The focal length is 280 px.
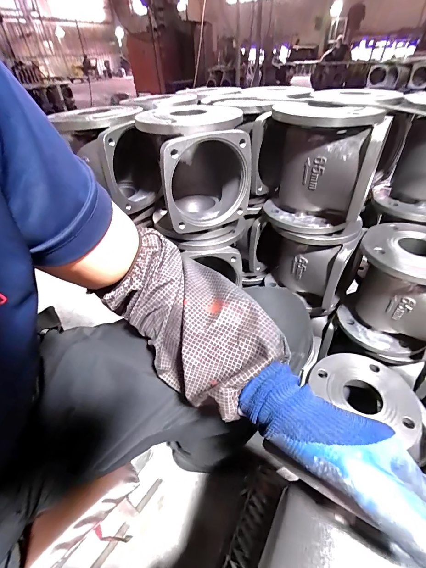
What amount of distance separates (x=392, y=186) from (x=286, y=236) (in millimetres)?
276

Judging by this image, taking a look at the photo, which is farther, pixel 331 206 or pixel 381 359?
pixel 381 359

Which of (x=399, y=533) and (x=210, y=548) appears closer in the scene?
(x=399, y=533)

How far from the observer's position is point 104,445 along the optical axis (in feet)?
0.99

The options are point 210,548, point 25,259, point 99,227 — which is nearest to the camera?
point 25,259

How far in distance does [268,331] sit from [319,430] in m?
0.08

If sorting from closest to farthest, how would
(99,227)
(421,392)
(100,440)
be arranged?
(99,227) < (100,440) < (421,392)

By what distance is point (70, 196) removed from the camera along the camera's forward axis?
200mm

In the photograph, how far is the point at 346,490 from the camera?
0.566 feet

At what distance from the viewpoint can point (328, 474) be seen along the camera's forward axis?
0.18m

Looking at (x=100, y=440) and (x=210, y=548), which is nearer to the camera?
(x=100, y=440)

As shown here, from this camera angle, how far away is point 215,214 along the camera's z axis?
1.699ft

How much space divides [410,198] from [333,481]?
1.878 ft

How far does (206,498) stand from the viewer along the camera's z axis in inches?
21.63

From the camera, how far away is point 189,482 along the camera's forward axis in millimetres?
573

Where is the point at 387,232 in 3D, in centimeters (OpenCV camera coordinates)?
(33.6, -9.9, 53.9)

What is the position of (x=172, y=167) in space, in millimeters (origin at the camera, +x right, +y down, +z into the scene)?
(-59, -170, 408)

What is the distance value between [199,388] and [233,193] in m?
0.39

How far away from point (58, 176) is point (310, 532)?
31.9cm

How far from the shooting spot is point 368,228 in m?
0.56

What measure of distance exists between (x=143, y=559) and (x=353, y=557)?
0.46 metres

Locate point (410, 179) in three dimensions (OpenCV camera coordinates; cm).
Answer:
(38.9, -20.7, 55.4)

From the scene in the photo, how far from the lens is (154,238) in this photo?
291 millimetres
